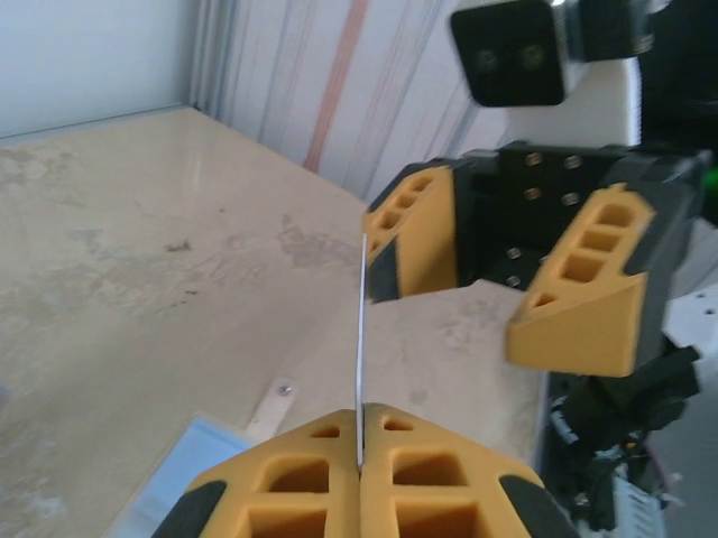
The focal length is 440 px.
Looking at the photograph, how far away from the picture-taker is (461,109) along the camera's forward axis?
0.678 meters

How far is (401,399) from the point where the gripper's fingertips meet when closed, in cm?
35.4

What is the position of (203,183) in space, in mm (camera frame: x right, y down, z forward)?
(-213, -117, 616)

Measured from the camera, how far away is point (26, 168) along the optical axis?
1.690 ft

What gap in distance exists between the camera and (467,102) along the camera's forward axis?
26.38 inches

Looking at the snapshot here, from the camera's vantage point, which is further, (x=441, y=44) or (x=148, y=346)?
(x=441, y=44)

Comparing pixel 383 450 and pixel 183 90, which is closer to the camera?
pixel 383 450

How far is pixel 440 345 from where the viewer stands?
1.680ft

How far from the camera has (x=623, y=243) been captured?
12.5 cm

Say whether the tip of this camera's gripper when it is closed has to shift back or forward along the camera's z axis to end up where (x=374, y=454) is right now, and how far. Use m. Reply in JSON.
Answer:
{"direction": "back", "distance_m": 0.023}

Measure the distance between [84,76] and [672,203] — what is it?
0.817 metres

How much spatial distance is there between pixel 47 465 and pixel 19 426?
3.8cm

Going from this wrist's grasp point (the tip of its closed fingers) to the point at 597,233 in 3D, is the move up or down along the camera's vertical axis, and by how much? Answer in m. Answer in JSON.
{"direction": "up", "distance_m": 0.044}

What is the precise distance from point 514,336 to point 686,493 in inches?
19.60

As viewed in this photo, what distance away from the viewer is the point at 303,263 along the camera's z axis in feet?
1.795

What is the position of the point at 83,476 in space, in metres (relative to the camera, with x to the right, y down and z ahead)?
(-0.182, 0.141, 0.290)

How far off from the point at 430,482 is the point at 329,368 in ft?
1.203

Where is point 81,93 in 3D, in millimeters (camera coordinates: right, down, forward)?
(-442, -279, 699)

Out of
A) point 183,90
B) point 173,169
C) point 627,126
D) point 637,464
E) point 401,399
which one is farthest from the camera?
point 183,90

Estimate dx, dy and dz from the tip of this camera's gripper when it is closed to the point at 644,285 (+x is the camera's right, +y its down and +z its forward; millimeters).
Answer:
(77, -29, 22)

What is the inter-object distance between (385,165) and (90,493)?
62.6 centimetres

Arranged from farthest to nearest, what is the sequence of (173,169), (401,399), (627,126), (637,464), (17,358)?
(173,169) > (637,464) > (401,399) > (17,358) > (627,126)

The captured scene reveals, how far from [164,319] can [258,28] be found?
580mm

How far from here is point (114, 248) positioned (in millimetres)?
462

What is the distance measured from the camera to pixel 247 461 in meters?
0.070

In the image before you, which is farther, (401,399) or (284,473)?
(401,399)

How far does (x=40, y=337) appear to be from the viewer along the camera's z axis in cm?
35.6
